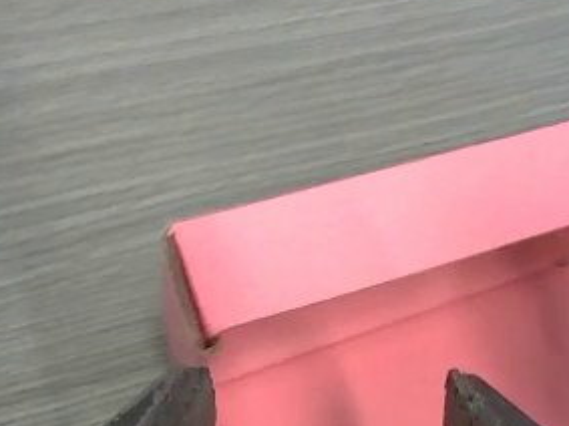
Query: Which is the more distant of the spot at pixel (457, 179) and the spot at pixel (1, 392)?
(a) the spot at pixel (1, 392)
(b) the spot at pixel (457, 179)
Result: a
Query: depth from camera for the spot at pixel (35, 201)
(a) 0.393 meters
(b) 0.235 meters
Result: b
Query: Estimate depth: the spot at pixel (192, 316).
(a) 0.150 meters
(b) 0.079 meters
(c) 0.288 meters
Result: a
